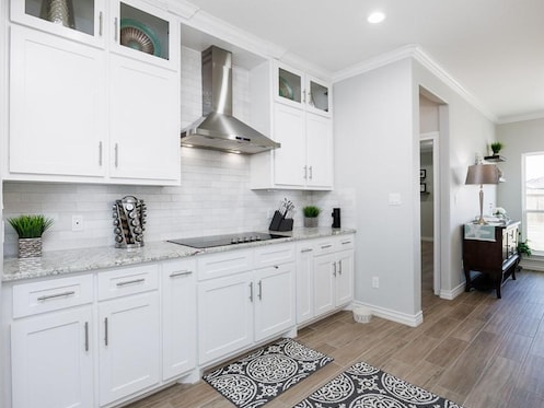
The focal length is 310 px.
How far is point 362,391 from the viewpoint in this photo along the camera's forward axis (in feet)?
6.78

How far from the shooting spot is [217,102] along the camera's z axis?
2.77 m

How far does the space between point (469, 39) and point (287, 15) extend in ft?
5.76

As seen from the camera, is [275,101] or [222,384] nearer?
[222,384]

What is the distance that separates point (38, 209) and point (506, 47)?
4227 mm

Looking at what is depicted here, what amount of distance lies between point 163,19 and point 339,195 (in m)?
2.43

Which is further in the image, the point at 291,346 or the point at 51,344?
the point at 291,346

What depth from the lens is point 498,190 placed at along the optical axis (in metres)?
5.73

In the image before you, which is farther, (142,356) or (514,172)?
(514,172)

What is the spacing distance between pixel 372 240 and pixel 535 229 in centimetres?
410

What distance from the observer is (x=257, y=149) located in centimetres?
302

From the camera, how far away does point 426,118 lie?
417 cm

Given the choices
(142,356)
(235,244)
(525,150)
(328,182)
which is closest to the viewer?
(142,356)

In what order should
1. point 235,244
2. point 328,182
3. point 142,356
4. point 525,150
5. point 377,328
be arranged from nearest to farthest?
point 142,356, point 235,244, point 377,328, point 328,182, point 525,150

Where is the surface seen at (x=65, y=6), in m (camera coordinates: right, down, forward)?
(-1.25, -1.20, 1.87)

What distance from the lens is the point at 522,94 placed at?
4.40m

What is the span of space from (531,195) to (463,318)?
11.9 ft

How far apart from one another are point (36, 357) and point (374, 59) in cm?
357

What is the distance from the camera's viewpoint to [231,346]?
2.34m

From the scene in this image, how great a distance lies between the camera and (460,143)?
13.9 feet

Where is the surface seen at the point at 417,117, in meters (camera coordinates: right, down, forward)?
(1.47, -0.88, 3.13)

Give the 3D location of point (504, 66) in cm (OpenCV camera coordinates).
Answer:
(260, -155, 345)

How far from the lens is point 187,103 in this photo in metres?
2.74
